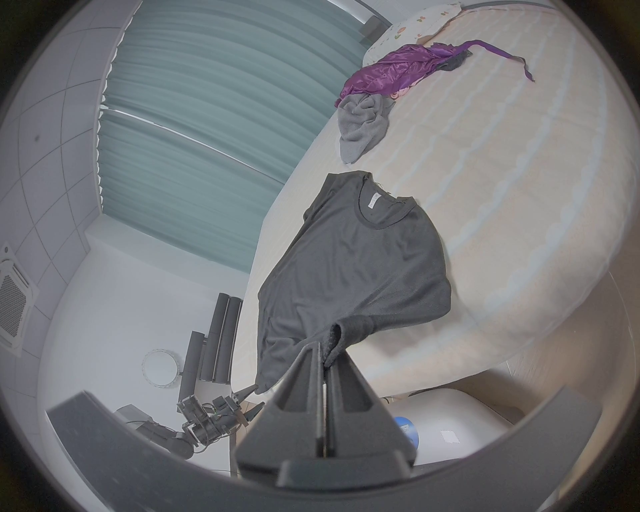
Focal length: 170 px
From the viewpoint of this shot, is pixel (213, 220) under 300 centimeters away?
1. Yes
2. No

1

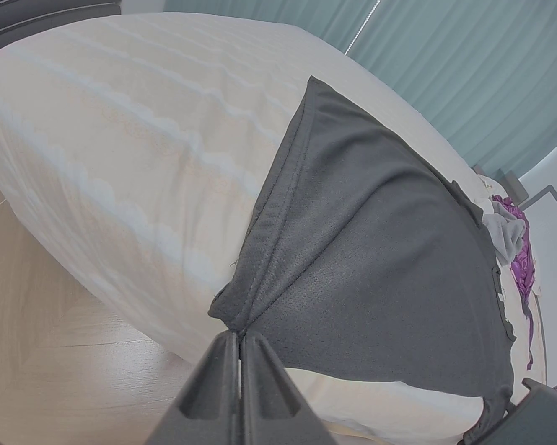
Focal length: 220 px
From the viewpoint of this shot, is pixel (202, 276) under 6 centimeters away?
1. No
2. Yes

1

